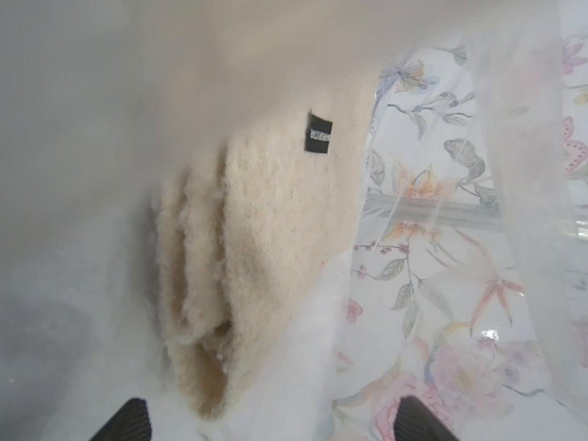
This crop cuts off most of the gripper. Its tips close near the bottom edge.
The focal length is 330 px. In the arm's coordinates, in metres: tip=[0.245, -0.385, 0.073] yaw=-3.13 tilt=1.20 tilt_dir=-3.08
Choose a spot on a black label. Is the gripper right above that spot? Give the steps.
Black label: pixel (320, 128)
Going straight down, the gripper lands at: (114, 359)
Gap right in the image ≈ 0.139 m
Gap up in the image ≈ 0.055 m
Image right, in the arm's axes = (cos(yaw), sin(yaw)) = (cos(-3.13), sin(-3.13)) = (-1.000, -0.012)
Image up, in the arm's axes = (-sin(yaw), cos(yaw)) = (0.012, -1.000)
Move = gap right × image right + gap up × image up = 0.139 × (-1.000, -0.012) + 0.055 × (0.012, -1.000) = (-0.138, -0.057) m
Target = tip + move = (0.245, -0.385) + (-0.138, -0.057) = (0.107, -0.442) m
Distance to move = √((-0.138)² + (-0.057)²) = 0.149 m
Lined up (within 0.02 m)? 0.149 ≥ 0.02, so no
